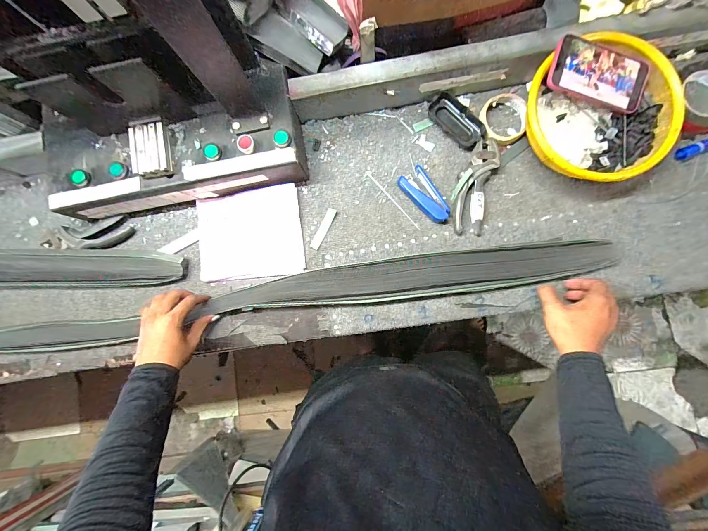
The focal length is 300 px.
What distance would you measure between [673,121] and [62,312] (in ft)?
3.745

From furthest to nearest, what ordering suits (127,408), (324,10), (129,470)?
(324,10)
(127,408)
(129,470)

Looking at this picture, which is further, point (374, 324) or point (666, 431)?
point (666, 431)

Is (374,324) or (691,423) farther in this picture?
(691,423)

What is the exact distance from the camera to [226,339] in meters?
0.570

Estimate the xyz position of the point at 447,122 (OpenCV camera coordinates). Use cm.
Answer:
(17.7, -26.9, 57.2)

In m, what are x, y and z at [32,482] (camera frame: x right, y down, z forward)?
(-1.118, 0.754, 1.054)

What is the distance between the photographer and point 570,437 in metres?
0.390

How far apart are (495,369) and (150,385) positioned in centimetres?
143.9

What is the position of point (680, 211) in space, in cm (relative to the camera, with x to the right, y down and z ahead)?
(56.6, -9.4, 52.7)

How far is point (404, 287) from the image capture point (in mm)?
559

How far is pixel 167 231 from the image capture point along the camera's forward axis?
0.601 m

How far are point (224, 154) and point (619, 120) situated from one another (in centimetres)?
66.3

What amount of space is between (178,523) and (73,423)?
47.92 inches

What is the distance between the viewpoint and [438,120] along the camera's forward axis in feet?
1.885

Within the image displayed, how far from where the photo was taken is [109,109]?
1.629 feet

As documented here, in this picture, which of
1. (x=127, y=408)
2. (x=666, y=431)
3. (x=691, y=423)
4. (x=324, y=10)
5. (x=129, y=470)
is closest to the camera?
(x=129, y=470)

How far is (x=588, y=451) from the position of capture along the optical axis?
369 millimetres

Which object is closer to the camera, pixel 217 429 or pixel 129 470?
pixel 129 470

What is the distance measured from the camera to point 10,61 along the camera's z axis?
1.325 ft

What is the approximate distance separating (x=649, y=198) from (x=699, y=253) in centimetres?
12.2

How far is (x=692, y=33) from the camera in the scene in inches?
19.50

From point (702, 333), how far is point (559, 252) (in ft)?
4.870
